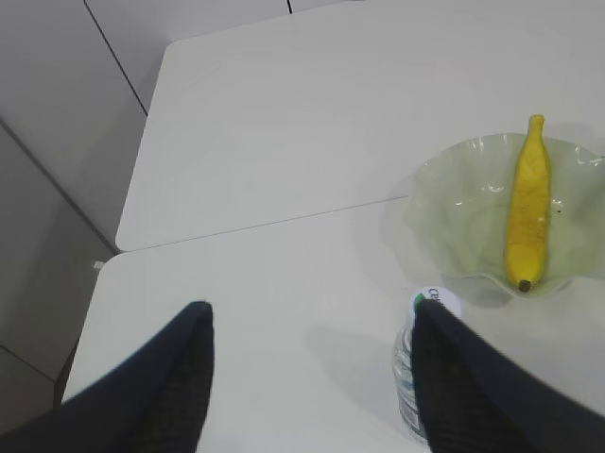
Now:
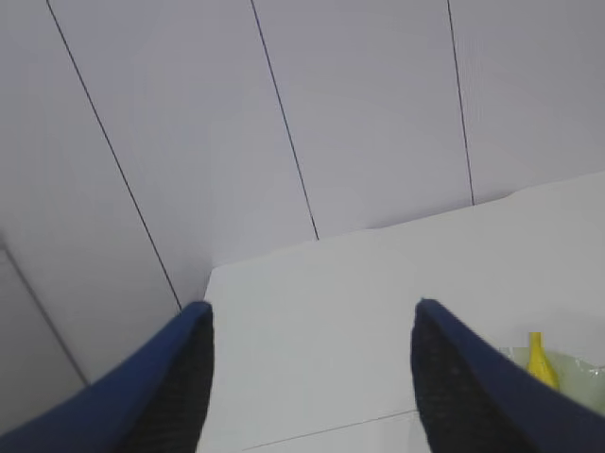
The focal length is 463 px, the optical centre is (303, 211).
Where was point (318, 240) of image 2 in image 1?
[291, 13]
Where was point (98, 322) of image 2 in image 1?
[43, 104]
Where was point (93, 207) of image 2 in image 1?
out of view
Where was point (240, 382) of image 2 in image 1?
[201, 169]
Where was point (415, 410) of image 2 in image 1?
[389, 198]
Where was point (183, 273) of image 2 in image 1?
[132, 49]
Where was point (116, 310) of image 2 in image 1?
[61, 92]
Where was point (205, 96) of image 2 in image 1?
out of view
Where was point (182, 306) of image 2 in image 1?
[137, 89]
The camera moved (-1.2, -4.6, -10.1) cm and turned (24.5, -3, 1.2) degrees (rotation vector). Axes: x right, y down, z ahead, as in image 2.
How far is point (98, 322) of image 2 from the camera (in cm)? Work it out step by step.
Same point in image 1: (43, 104)
Lens distortion: small
Corrected for the turn = (43, 104) rotated by (-24.5, 3, -1.2) degrees = (75, 310)
Disparity in x = 75 - 98 = -23 px
Pixels from centre = 75 - 303 = -228 px
Depth = (focal length * move right - pixels from centre * move ahead) / disparity = (463 * (-1.2) - (-228) * (-10.1)) / (-23) = (-555.6 - 2302.8) / (-23) = -2858.4 / (-23) = 124.3 cm
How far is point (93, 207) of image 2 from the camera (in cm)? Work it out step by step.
Same point in image 1: out of view, so can't triangulate
Depth: about 112.3 cm
